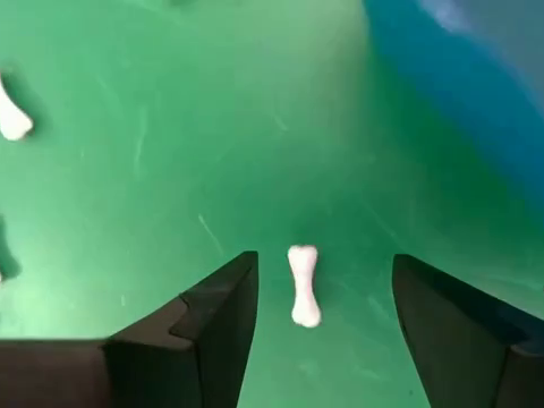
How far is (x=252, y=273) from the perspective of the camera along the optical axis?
0.096m

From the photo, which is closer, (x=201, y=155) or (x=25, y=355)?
(x=25, y=355)

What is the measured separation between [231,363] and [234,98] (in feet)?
0.242

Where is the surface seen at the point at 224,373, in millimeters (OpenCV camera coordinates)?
(-10, 35, 77)

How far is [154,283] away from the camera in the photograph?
0.409ft

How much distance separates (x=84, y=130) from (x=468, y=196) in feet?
0.397

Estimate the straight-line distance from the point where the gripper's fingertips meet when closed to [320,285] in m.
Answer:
0.008

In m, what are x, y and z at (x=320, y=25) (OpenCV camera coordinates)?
(0.014, -0.051, 0.104)

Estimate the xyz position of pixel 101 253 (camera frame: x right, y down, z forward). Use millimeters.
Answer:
(-58, 17, 127)

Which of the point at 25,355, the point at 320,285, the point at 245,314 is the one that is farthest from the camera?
the point at 320,285

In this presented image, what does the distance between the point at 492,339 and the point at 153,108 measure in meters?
0.108

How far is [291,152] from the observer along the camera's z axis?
110mm

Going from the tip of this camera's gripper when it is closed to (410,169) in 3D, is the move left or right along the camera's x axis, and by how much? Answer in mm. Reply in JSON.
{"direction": "right", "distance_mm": 23}

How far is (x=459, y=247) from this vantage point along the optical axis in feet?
0.340

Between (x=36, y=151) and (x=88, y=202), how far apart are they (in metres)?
0.025

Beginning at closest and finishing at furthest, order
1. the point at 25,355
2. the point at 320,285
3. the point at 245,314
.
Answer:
the point at 25,355 → the point at 245,314 → the point at 320,285

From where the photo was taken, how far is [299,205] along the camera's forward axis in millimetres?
112

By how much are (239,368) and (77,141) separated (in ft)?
0.293

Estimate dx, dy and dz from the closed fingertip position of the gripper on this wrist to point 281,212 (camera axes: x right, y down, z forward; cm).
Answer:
(-1.4, -1.6, 0.5)

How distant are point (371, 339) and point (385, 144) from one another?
0.196 ft

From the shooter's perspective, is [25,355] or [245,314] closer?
[25,355]

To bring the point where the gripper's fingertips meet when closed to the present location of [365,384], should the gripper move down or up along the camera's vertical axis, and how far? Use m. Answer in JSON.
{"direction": "down", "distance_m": 0.038}

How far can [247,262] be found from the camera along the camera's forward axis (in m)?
0.097

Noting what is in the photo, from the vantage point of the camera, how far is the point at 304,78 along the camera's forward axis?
0.350 feet

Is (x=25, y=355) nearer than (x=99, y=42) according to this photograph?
Yes

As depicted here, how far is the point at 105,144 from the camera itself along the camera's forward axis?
12.2cm

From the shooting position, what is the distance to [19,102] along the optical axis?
4.97 inches
